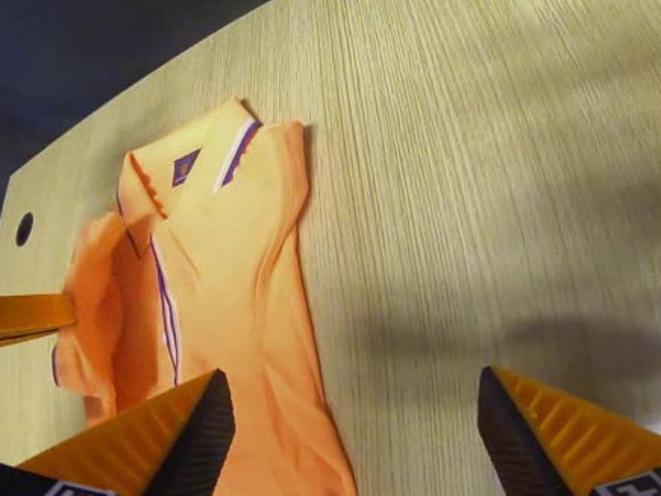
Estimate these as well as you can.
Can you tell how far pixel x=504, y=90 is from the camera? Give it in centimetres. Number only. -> 25.8
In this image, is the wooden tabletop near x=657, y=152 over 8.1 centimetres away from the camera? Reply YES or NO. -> YES.
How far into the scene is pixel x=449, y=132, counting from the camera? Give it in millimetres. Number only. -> 272
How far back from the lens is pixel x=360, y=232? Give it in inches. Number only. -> 11.2
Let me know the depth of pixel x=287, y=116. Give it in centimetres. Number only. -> 35.7
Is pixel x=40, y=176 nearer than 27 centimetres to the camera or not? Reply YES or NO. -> NO.
